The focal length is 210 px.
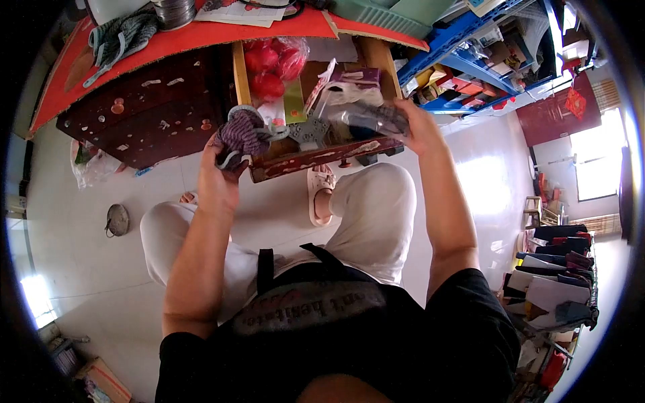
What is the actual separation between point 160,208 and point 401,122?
1.466ft

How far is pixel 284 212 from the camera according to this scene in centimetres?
76.6

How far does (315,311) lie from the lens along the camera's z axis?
0.21 meters

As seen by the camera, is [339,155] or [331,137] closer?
[339,155]

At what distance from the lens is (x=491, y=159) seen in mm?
1313

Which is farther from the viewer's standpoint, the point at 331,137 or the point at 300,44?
the point at 331,137

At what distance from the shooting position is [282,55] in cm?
31.7

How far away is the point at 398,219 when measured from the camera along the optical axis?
39.3cm

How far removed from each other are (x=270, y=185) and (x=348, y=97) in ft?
1.67

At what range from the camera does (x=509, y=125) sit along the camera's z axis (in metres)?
1.51

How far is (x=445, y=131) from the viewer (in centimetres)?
127.9

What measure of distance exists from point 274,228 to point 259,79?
0.55 m

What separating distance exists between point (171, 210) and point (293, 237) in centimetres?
50.8

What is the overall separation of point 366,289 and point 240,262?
0.769 feet

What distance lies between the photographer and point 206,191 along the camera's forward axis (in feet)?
0.85

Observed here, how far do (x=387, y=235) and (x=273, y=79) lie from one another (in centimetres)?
36.9

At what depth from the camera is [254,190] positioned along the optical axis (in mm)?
728

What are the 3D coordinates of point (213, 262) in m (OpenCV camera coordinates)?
(-0.156, 0.101, 0.260)

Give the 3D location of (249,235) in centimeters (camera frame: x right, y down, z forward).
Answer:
(-25.7, 15.2, 70.2)

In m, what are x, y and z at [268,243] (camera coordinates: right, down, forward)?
(-0.189, 0.181, 0.720)
